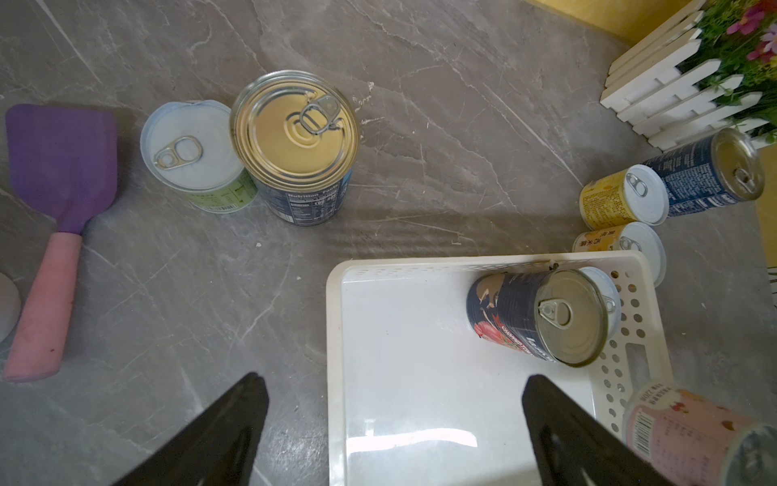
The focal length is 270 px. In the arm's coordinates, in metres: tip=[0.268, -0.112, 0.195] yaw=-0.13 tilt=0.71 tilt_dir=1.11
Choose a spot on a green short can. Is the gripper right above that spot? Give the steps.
Green short can: pixel (190, 155)
Going straight down, the gripper lands at: (340, 327)
Error right in the picture ≈ -0.127 m
Error up in the picture ≈ 0.133 m
Picture right, in the arm's axes = (cos(yaw), sin(yaw)) = (cos(-0.13), sin(-0.13)) = (0.992, -0.130)
Picture up, in the arm's axes = (-sin(yaw), cos(yaw)) = (0.130, 0.992)
Move = error right * picture right + error up * picture up = -0.127 * (0.992, -0.130) + 0.133 * (0.130, 0.992) = (-0.109, 0.148) m
Target = tip + move = (0.268, -0.112) + (-0.109, 0.148) = (0.159, 0.036) m
Length of the move = sqrt((-0.109)^2 + 0.148^2) = 0.184 m
Lined up (within 0.02 m)? 0.184 >= 0.02, so no
